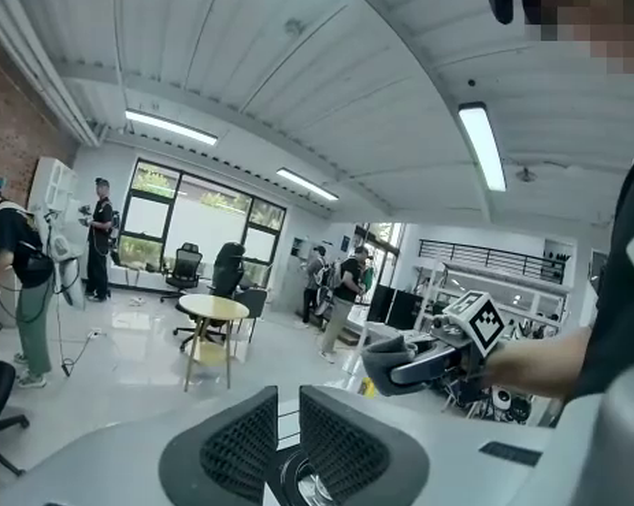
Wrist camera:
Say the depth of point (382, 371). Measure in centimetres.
25.6 centimetres
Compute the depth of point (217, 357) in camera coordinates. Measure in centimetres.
156.6 centimetres
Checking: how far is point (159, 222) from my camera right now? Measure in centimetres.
362.6 centimetres
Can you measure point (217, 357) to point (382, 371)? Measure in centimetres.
181.5 centimetres
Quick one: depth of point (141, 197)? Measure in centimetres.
335.1 centimetres
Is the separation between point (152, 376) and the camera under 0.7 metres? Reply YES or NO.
NO
